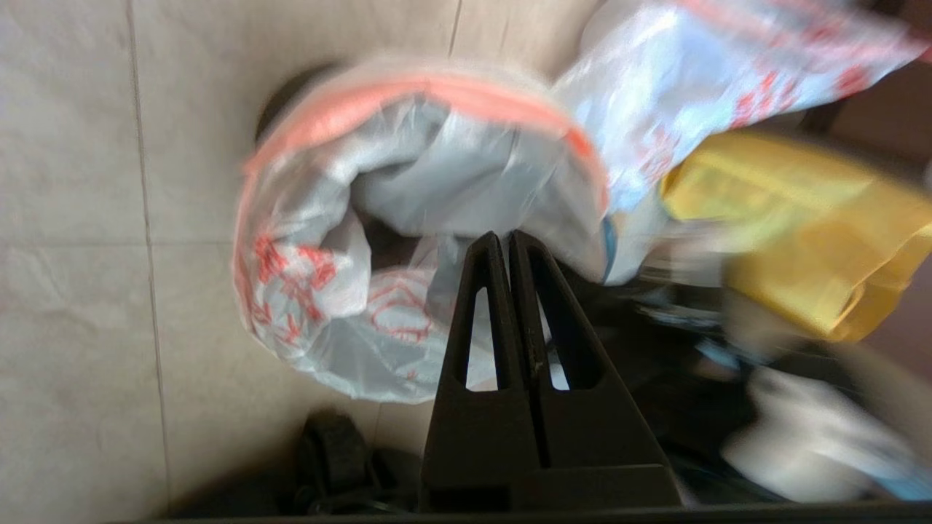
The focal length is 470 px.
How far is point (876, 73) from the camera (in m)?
0.501
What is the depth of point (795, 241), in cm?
67.9
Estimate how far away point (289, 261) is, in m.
0.272
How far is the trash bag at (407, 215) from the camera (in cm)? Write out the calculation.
Actual size ≈ 24.3 cm
Opposite edges: (247, 329), (559, 108)
Apparent size = sqrt((559 - 247)^2 + (329 - 108)^2) = 382 px
Distance from the camera = focal length * actual size / apparent size = 470 * 24.3 / 382 = 29.9 cm
